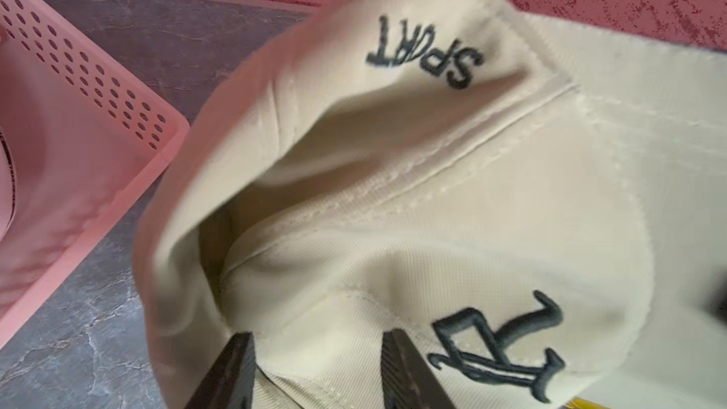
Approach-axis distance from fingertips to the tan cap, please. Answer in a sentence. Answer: Along where the gripper points, the separation between its tips and the tan cap is 1.6 centimetres.
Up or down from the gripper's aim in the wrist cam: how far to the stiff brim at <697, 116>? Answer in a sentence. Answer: To bring the jaws onto the stiff brim at <697, 116> vertically in the wrist view, the gripper should travel 5.6 centimetres up.
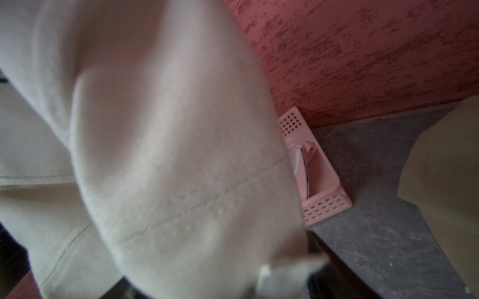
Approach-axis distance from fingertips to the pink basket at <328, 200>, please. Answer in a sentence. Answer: Along where the gripper points, the separation between its tips and the pink basket is 17.3 centimetres.
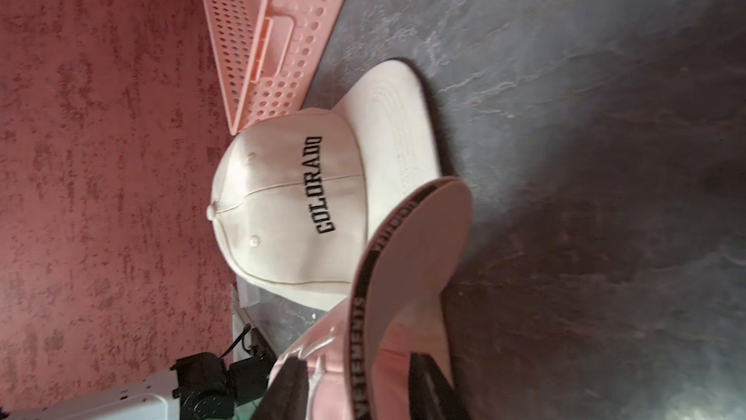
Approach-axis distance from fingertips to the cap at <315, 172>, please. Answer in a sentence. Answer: Along where the gripper points, the separation between its tips and the cap at <315, 172> is 20.4 centimetres.
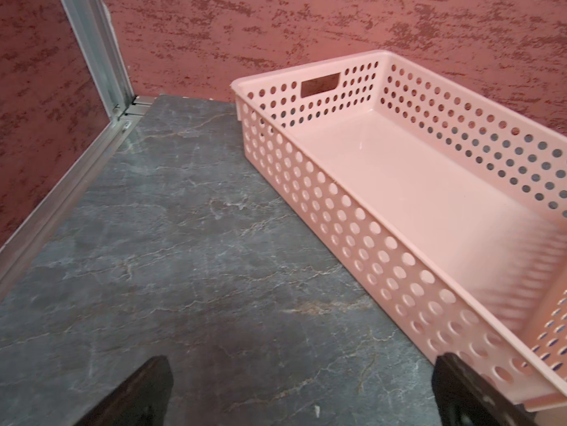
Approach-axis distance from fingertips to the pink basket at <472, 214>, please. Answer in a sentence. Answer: Along where the gripper points, the separation between its tips and the pink basket is 20.8 centimetres.
